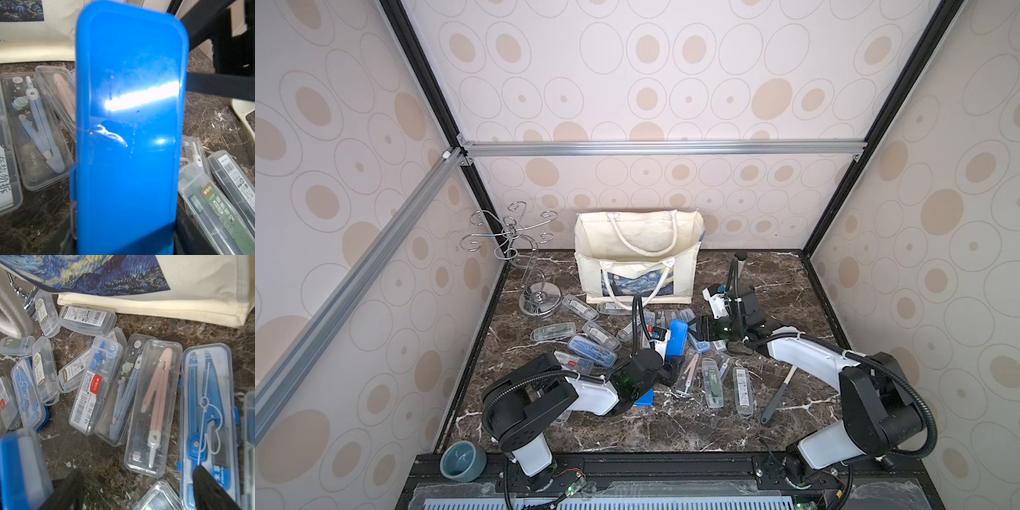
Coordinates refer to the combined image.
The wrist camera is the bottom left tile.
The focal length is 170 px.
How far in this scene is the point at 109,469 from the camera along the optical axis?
217 millimetres

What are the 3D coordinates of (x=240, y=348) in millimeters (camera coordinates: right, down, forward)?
(122, -35, 172)

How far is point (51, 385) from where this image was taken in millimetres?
295

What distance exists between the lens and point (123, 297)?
0.669ft

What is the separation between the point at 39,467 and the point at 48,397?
22.5cm

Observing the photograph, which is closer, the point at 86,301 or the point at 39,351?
the point at 86,301

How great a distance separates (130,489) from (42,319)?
34.2 centimetres

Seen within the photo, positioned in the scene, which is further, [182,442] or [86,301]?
[86,301]

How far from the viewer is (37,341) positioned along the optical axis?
352mm

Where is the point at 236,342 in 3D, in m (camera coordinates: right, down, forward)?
(0.120, -0.041, 0.175)

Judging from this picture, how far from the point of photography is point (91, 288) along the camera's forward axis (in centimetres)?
19.2

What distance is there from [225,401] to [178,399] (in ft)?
0.153

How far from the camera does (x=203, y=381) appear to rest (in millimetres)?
169

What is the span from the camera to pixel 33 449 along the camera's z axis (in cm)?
9.9

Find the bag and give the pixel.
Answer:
(196,272)

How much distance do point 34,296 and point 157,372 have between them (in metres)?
0.387

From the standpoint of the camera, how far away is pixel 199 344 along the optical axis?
0.196 meters

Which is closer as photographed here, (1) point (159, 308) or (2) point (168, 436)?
(2) point (168, 436)
